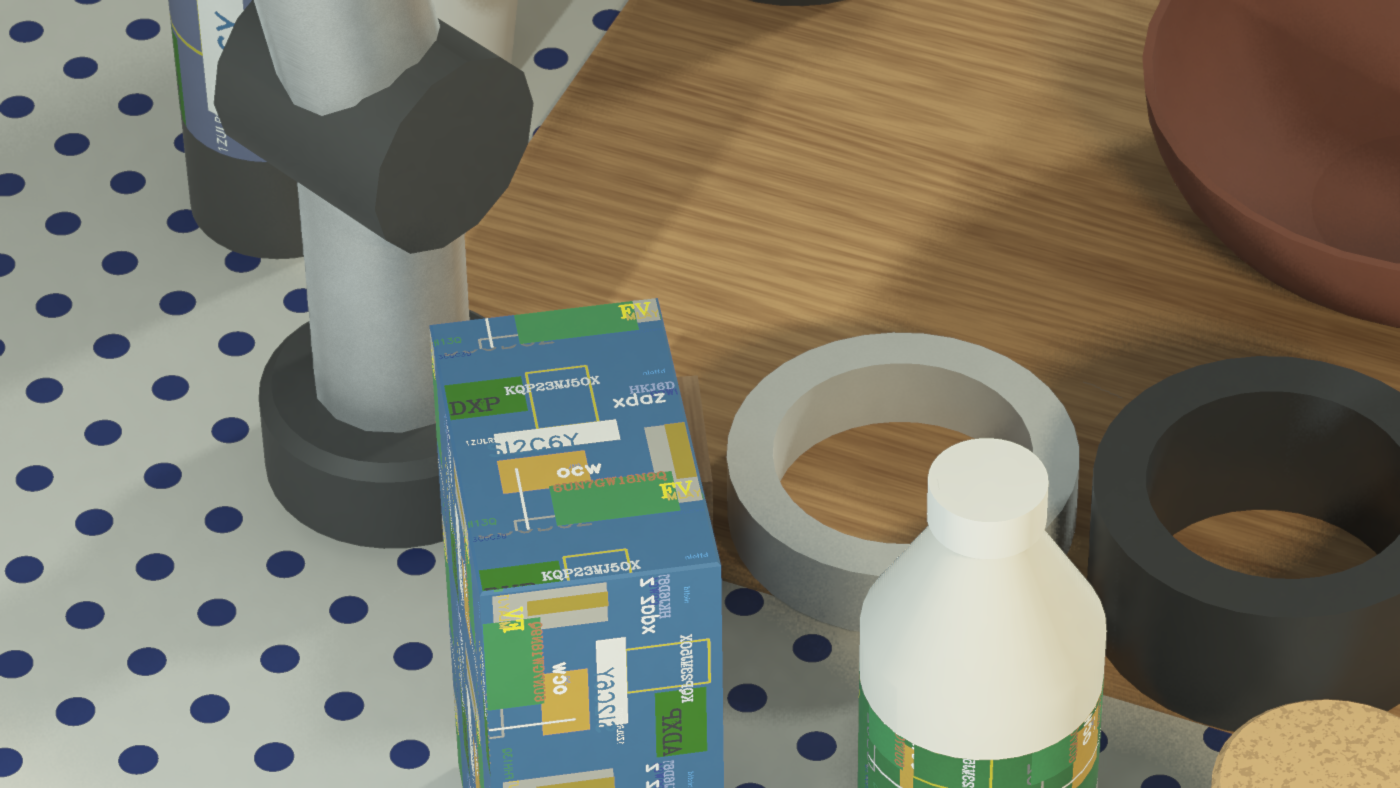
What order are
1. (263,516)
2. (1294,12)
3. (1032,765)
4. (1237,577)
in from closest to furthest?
(1032,765)
(1237,577)
(263,516)
(1294,12)

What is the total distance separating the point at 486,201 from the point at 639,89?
0.224m

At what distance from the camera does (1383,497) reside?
148.4 cm

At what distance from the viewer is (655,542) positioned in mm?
1271

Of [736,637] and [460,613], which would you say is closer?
[460,613]

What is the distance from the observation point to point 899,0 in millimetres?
1690

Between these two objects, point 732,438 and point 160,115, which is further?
point 160,115

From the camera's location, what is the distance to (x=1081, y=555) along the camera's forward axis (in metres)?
1.502

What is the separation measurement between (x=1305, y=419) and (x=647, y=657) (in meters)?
0.283

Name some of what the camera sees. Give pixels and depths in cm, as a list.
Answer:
- box [576, 554]: 126.8 cm

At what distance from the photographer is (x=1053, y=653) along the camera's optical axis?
1.297 meters

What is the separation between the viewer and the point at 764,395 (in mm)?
1518

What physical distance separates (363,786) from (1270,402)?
0.931 ft

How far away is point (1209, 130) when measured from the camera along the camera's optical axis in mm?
1607

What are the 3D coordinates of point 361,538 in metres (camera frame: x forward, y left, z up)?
(1.500, 0.099, -0.042)

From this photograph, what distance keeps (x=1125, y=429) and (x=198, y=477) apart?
0.278m

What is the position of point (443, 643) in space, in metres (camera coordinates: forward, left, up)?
(1.481, 0.074, -0.072)

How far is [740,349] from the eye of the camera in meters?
1.568
